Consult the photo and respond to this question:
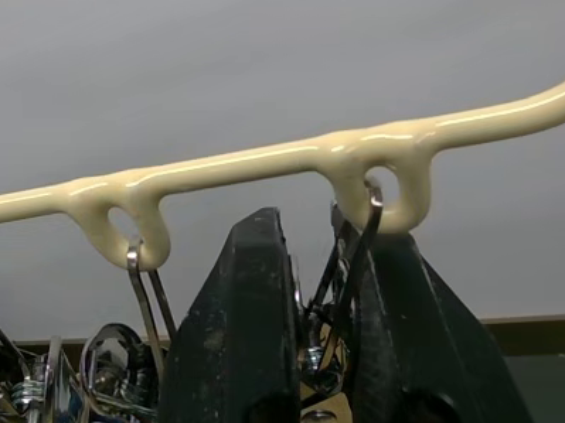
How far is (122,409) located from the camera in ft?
0.340

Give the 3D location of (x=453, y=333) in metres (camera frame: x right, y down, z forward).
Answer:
(0.020, 0.014, 0.069)

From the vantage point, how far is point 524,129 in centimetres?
7.4

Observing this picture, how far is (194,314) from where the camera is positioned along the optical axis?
72 millimetres

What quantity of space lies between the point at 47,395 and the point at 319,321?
0.054 m

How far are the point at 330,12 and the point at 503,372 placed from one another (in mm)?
651

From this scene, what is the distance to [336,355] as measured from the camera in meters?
0.084

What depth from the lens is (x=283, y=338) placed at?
6.6cm

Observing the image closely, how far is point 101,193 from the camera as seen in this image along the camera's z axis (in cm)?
8.5

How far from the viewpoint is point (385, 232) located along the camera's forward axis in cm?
8.3

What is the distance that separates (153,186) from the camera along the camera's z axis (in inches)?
3.31

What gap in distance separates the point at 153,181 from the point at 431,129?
0.041 metres

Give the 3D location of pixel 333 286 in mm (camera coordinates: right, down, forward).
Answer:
(8, 12, 89)
